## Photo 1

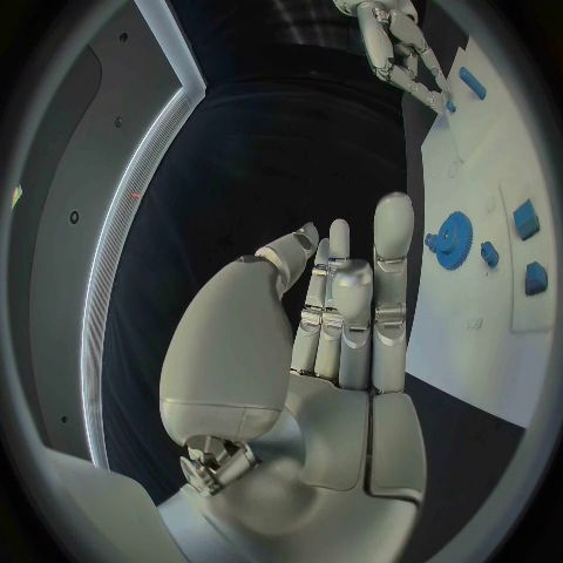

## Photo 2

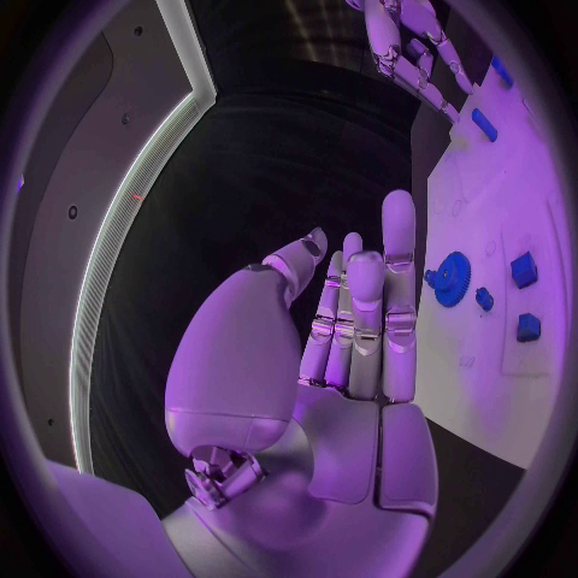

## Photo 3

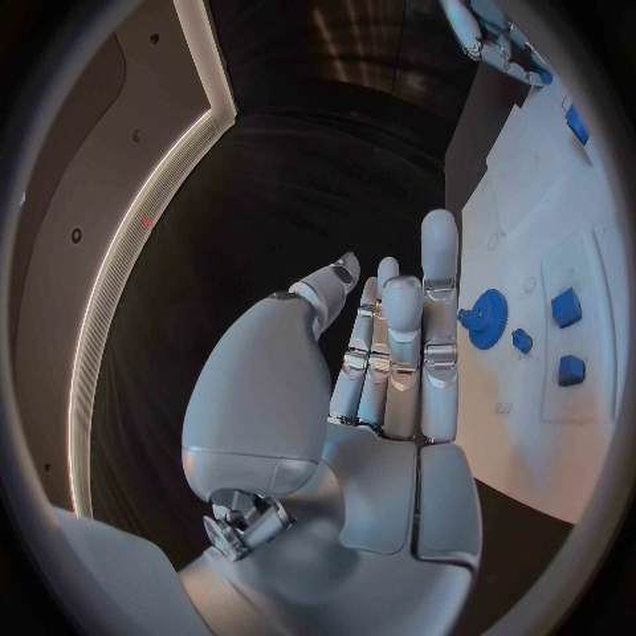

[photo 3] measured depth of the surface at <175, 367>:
649 mm
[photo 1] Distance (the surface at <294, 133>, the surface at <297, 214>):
441 mm
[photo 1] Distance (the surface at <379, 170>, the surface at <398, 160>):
138 mm
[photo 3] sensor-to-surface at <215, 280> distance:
730 mm
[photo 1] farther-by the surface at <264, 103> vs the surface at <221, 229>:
135 mm
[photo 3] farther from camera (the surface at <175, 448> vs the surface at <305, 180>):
the surface at <305, 180>
